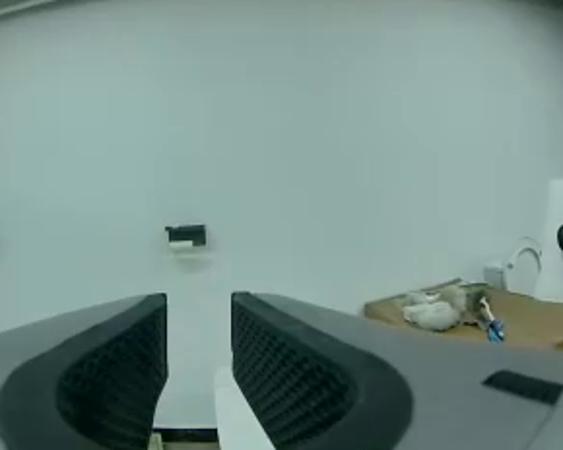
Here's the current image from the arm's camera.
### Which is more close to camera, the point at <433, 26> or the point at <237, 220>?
the point at <237, 220>

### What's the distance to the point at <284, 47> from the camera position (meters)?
1.45 metres

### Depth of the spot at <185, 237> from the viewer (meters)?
1.32 metres

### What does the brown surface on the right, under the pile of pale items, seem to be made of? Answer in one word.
Cardboard

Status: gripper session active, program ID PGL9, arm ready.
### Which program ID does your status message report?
Program ID PGL9

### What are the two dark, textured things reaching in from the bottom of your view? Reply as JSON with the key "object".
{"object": "gripper fingers"}

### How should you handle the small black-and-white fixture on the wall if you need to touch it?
Approach slowly and touch it gently.

